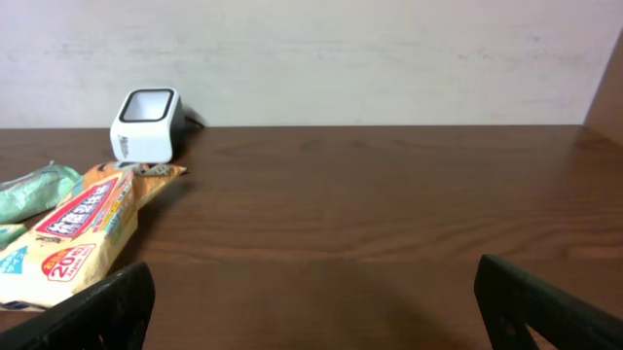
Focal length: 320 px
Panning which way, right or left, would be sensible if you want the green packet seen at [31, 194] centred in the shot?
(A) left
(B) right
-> (A) left
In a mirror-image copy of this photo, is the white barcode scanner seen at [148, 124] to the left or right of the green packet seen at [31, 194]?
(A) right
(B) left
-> (B) left
